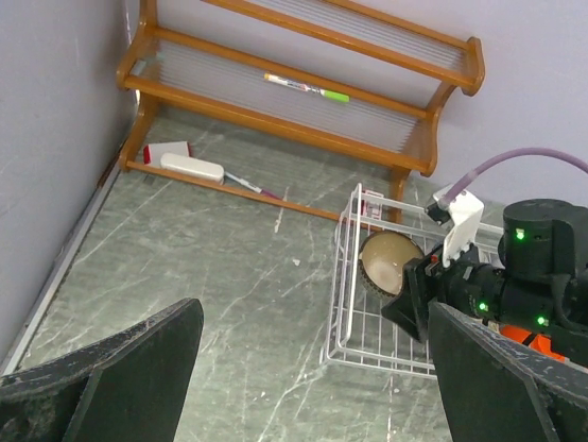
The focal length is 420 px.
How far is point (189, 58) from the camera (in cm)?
69.0
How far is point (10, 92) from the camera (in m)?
0.425
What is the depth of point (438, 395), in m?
0.652
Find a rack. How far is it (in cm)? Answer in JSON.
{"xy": [180, 69], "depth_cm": 70.8}
